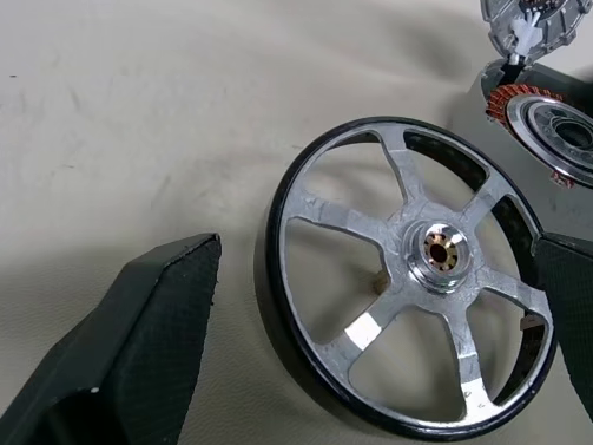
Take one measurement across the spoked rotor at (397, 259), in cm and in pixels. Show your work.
Real span ≈ 8.5 cm
Edges: (378, 119), (423, 438)
Span in pixels = √((423 − 378)² + (438 − 119)²) = 322 px
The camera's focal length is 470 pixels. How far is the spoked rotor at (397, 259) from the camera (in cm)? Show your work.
Distance from the camera = focal length × real span / span in pixels = 470 × 8.5 / 322 = 12.4 cm
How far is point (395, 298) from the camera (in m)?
0.112
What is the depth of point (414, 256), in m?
0.118
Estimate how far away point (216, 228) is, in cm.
13.5
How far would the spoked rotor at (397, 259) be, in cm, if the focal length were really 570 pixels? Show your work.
Distance from the camera = focal length × real span / span in pixels = 570 × 8.5 / 322 = 15.0 cm
